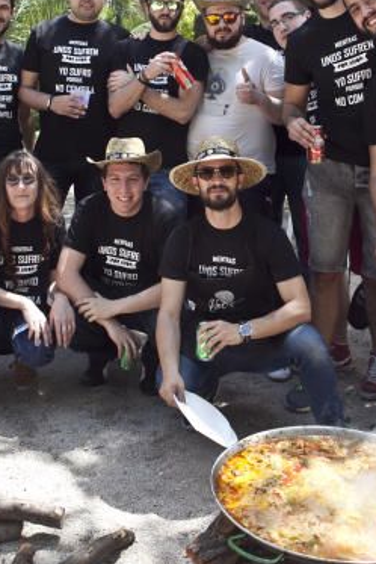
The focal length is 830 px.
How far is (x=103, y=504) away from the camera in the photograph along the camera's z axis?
3.72 meters

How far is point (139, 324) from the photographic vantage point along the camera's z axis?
4.72m

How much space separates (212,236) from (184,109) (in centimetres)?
95

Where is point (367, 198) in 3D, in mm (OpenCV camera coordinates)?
(965, -446, 4418)

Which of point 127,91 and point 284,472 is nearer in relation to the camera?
point 284,472

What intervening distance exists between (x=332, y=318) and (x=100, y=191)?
4.98 ft

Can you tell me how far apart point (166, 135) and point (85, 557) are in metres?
2.60

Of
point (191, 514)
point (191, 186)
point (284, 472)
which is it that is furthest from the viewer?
point (191, 186)

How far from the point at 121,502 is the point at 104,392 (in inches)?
47.7

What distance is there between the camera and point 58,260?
480cm

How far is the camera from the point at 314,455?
3.11 meters

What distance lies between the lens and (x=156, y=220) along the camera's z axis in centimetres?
459

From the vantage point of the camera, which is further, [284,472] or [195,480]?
[195,480]

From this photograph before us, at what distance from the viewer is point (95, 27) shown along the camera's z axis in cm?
504

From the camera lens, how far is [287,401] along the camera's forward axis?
4652mm

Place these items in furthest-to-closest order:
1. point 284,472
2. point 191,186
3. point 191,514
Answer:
1. point 191,186
2. point 191,514
3. point 284,472

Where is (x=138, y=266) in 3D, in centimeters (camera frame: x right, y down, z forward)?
(-28, -9, 464)

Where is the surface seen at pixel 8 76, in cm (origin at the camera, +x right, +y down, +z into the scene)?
(-111, -127, 501)

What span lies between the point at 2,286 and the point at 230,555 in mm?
2439

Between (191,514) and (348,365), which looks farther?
(348,365)

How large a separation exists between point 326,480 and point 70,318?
201 centimetres

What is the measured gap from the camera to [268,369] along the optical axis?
4.28 metres

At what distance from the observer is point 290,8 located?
4947 millimetres
